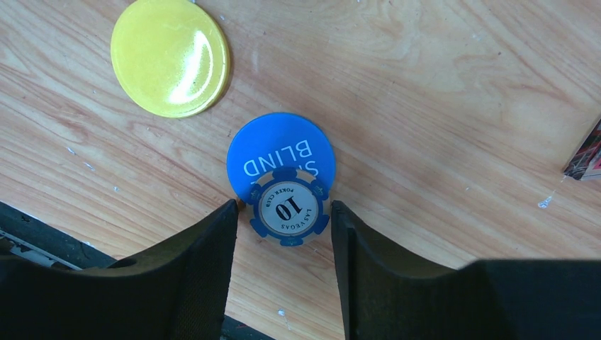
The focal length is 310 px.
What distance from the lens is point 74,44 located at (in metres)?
0.132

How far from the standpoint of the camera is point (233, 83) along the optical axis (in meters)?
0.135

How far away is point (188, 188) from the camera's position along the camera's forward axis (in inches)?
5.95

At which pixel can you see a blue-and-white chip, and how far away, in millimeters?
(289, 210), 141 millimeters

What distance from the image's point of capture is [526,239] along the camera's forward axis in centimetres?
15.3

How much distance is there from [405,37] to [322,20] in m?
0.035

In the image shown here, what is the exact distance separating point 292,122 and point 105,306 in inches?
3.92

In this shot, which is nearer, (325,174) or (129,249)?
(325,174)

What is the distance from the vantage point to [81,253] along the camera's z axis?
188 mm

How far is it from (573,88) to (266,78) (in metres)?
0.133

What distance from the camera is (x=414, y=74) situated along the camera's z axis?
131mm

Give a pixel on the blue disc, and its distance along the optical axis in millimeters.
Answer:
[280,152], 138 millimeters

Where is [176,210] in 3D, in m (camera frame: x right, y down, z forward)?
(-0.062, 0.022, 0.155)

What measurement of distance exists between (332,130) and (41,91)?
135 mm

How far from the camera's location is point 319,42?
12.9cm

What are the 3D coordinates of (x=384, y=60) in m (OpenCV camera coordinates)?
(0.037, -0.046, 0.130)

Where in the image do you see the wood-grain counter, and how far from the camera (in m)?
(461, 106), 0.135 m

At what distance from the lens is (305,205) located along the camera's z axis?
0.461 feet

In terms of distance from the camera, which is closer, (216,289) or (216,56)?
(216,289)
